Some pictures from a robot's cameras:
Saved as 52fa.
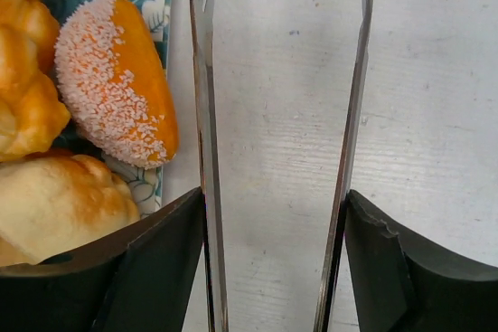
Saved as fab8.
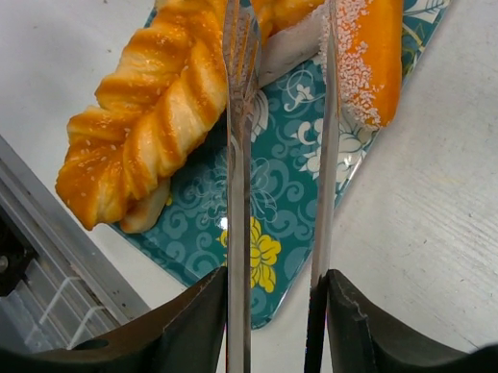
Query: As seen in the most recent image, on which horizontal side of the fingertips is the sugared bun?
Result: Right.
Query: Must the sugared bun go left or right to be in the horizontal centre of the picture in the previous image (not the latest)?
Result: Right.
